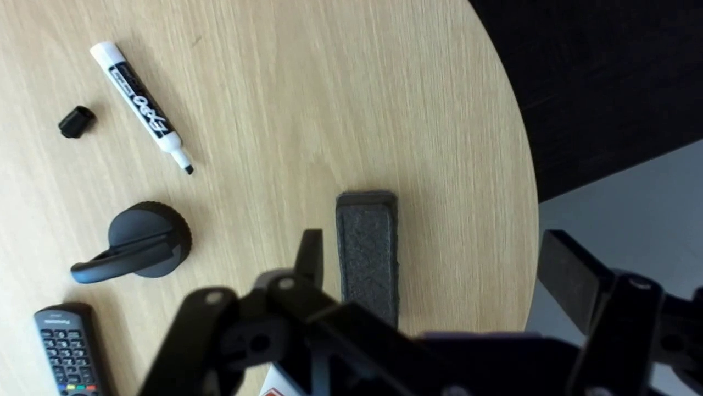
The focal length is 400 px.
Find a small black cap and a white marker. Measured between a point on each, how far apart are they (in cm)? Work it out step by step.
Small black cap: at (79, 120), depth ≈ 33.2 cm
White marker: at (106, 53), depth ≈ 31.1 cm
Difference in the image plane ≈ 5.9 cm
Depth difference = 33.2 - 31.1 = 2.1 cm
Distance = √(difference in the image plane² + depth difference²) = √(5.9² + 2.1²) = 6.3 cm
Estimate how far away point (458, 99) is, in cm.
31.4
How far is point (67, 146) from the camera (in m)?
0.355
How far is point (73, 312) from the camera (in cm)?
38.5
